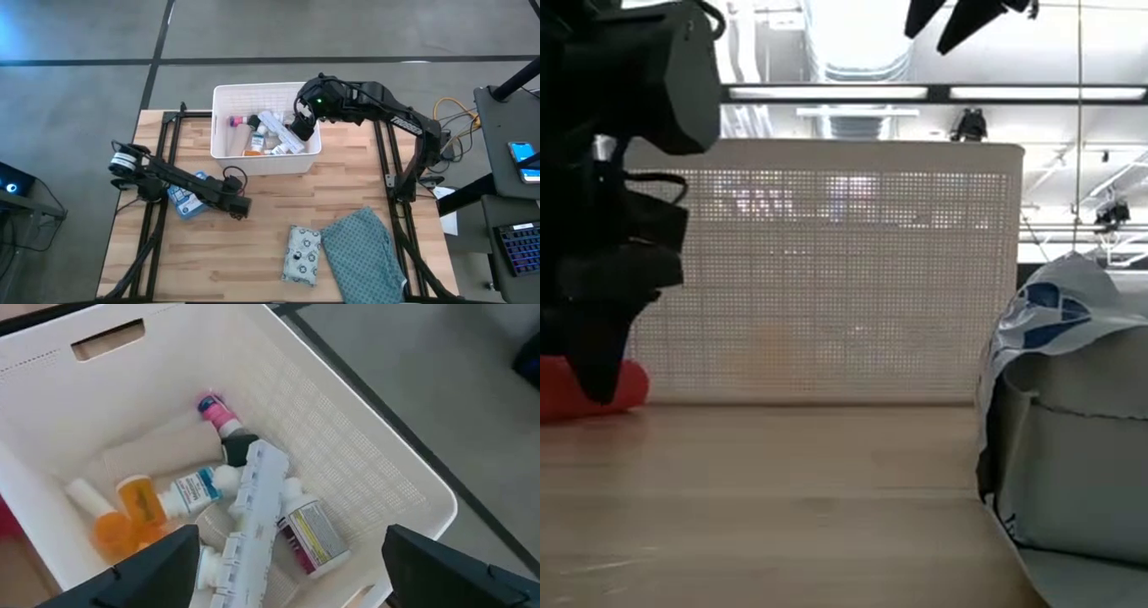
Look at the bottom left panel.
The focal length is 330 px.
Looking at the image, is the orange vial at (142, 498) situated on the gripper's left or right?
left

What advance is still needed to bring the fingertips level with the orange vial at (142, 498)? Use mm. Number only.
309

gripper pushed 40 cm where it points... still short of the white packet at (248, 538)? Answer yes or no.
no

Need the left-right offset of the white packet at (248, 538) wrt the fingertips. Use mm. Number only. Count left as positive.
+34

